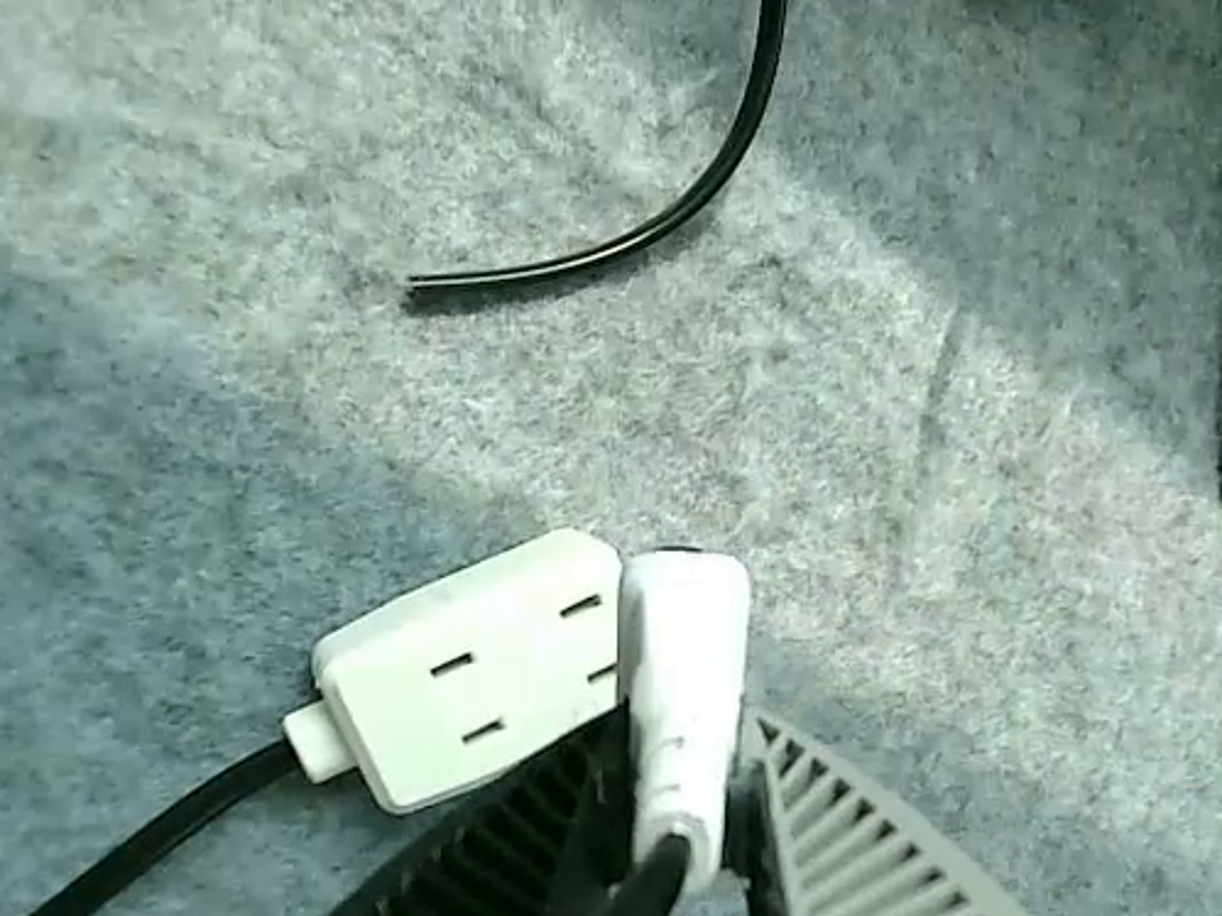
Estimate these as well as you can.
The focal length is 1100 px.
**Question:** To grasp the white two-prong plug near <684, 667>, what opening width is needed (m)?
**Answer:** 0.012 meters

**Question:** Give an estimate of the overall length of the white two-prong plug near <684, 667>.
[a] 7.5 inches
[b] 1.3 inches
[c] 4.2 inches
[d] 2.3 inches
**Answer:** b

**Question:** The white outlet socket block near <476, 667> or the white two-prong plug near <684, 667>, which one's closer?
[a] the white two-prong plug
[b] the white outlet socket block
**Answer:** a

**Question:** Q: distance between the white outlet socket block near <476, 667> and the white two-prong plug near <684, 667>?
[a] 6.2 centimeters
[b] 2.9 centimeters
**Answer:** a

